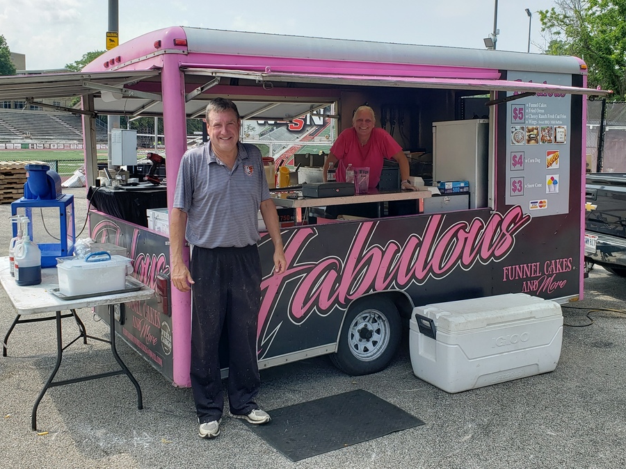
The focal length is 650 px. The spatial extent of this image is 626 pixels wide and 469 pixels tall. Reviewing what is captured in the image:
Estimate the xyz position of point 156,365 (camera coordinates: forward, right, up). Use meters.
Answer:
(4.51, -1.09, -0.91)

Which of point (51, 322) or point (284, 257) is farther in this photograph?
point (51, 322)

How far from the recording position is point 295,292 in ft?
14.7

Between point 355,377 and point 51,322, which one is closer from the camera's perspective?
point 355,377

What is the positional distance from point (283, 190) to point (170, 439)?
2.25 meters

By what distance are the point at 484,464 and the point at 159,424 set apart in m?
1.98

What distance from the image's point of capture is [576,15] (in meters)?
26.2

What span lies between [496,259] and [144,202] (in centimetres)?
296

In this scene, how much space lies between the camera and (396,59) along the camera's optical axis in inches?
192

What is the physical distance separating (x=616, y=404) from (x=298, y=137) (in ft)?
33.8

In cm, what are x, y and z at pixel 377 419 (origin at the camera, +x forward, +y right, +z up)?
(414, 41, -118)

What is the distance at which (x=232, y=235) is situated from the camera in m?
3.82

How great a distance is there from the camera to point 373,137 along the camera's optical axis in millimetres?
5662

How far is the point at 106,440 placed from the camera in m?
3.85

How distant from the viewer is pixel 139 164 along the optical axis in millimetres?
6255

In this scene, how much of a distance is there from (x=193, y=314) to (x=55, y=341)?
2.49 m

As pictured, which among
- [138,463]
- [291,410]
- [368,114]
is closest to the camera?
[138,463]

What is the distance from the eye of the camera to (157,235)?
443 centimetres

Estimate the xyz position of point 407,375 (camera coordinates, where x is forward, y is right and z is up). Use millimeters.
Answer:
(4935, 718, -1076)

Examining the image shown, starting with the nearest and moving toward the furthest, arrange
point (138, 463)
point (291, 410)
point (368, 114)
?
point (138, 463) → point (291, 410) → point (368, 114)

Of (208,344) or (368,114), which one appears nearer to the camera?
(208,344)

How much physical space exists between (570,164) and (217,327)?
3708mm

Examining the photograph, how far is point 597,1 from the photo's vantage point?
2562cm
